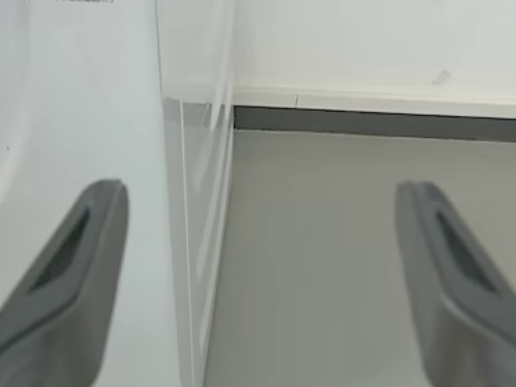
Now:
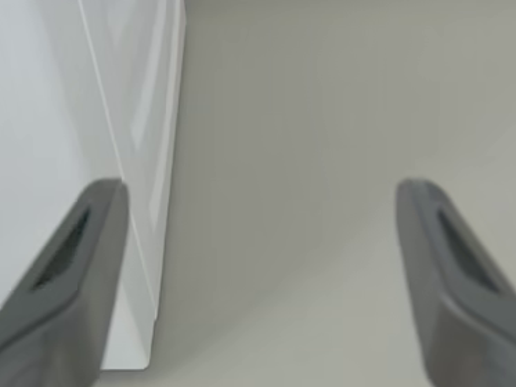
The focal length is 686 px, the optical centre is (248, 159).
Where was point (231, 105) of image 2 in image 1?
[270, 246]
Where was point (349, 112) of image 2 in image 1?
[375, 260]
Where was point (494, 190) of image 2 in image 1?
hidden
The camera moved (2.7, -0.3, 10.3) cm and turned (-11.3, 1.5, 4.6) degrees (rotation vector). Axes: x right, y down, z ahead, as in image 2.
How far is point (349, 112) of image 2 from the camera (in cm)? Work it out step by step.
In image 1: (375, 260)
Lens distortion: small
Without the rotation = (375, 260) rotated by (11.3, -1.5, -4.6) degrees = (358, 114)
Shift in x = 358 - 349 = 9 px, too small to triangulate
Depth ~ 75.4 cm
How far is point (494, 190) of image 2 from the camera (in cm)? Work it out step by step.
In image 1: hidden, so can't triangulate
Depth ~ 67.4 cm
